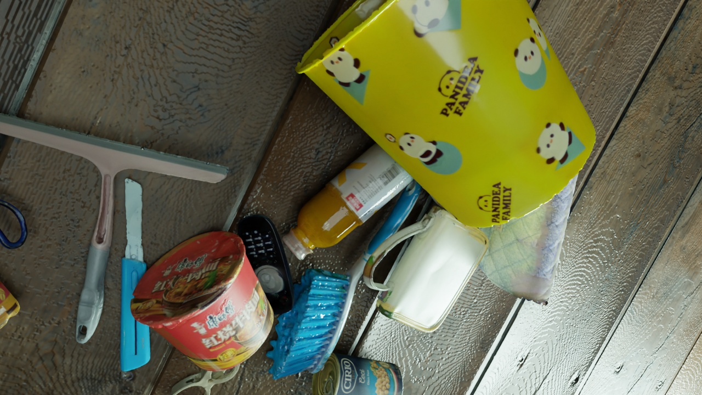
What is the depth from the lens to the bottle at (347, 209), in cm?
63.4
